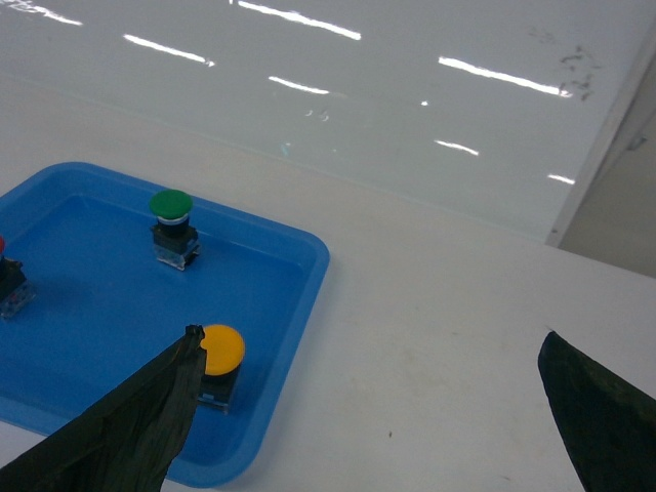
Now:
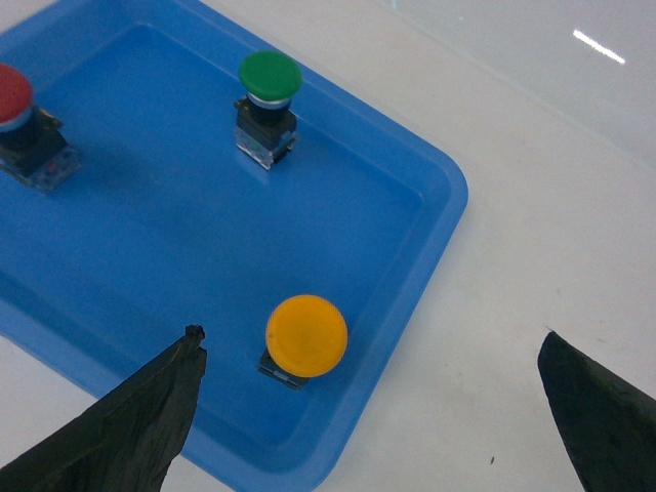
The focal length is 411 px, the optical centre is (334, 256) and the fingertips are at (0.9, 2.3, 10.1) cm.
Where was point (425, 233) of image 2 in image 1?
[303, 285]
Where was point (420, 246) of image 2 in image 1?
[300, 294]
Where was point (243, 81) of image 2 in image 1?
[152, 210]
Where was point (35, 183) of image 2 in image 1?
[1, 312]
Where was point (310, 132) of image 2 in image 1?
[212, 241]
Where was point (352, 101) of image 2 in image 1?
[238, 213]
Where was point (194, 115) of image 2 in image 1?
[121, 245]
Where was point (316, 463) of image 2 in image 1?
[245, 449]
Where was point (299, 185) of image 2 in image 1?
[208, 276]
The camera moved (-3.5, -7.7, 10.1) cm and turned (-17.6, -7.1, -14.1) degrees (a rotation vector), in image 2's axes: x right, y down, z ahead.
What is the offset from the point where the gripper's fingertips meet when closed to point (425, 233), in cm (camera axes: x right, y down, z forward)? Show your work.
Match in image 1: (303, 285)
Lens distortion: small
With the camera's turn undone = (303, 285) rotated by (17.6, 7.1, 14.1) degrees = (363, 156)
Disparity in y = 156 - 233 = -77 px
Pixels from centre = 156 - 256 = -100 px
Depth = (focal length * move down - pixels from centre * move ahead) / disparity = (411 * (-7.7) - (-100) * 10.1) / (-77) = (-3164.7 - (-1010)) / (-77) = -2154.7 / (-77) = 28.0 cm
Right of the camera = (x - centre x) * depth / focal length = (425 - 334) * 28.0 / 411 = 6.2 cm
Down from the camera = (y - centre y) * depth / focal length = (233 - 256) * 28.0 / 411 = -1.6 cm
From the fingertips = (right, down, depth) - fingertips = (6.2, -1.6, 28.0) - (0.9, 2.3, 10.1) = (5.3, -3.9, 17.9) cm
Between the fingers? no
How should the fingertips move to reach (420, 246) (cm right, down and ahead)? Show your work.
Match in image 1: (300, 294)
Lens distortion: small
With the camera's turn undone = (300, 294) rotated by (17.6, 7.1, 14.1) degrees = (358, 164)
Disparity in y = 164 - 246 = -82 px
Pixels from centre = 164 - 256 = -92 px
Depth = (focal length * move down - pixels from centre * move ahead) / disparity = (411 * (-7.7) - (-92) * 10.1) / (-82) = (-3164.7 - (-929.2)) / (-82) = -2235.5 / (-82) = 27.3 cm
Right of the camera = (x - centre x) * depth / focal length = (420 - 334) * 27.3 / 411 = 5.7 cm
Down from the camera = (y - centre y) * depth / focal length = (246 - 256) * 27.3 / 411 = -0.7 cm
From the fingertips = (right, down, depth) - fingertips = (5.7, -0.7, 27.3) - (0.9, 2.3, 10.1) = (4.8, -3.0, 17.2) cm
Between the fingers? no
